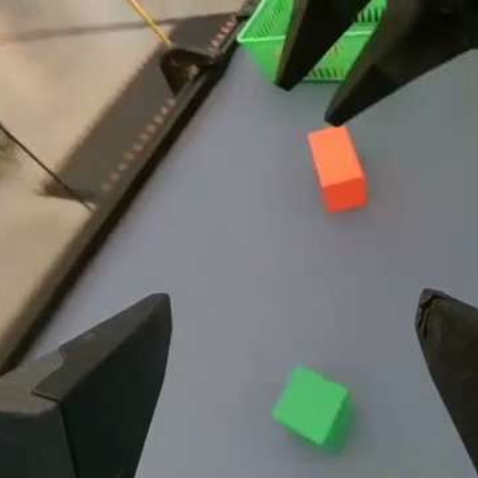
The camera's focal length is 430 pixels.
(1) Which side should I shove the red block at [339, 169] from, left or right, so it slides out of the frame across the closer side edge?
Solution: Left.
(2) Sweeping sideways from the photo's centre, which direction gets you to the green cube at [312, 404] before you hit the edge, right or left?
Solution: Right.
